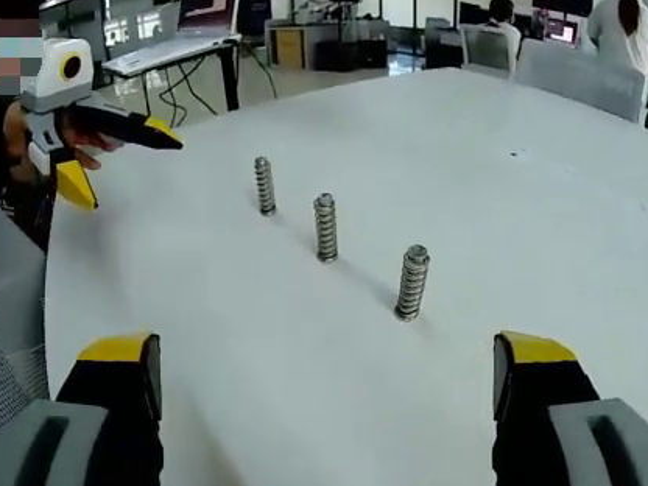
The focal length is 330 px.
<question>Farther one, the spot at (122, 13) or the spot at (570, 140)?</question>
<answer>spot at (122, 13)</answer>
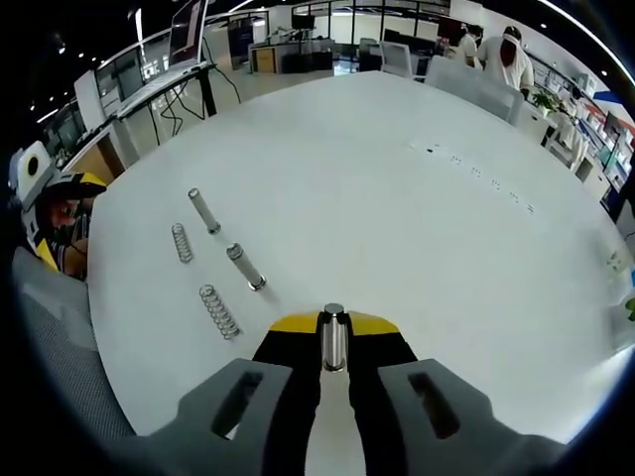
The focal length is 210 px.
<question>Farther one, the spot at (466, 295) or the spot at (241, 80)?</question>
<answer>spot at (241, 80)</answer>
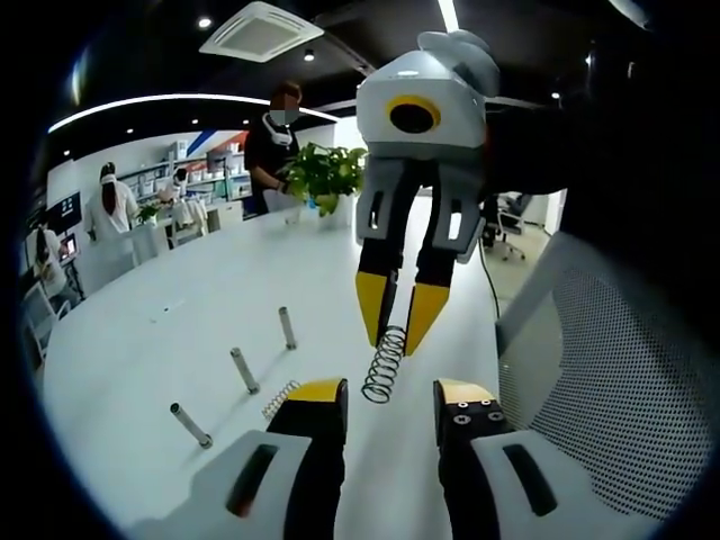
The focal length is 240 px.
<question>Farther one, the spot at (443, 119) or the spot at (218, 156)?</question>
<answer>spot at (218, 156)</answer>
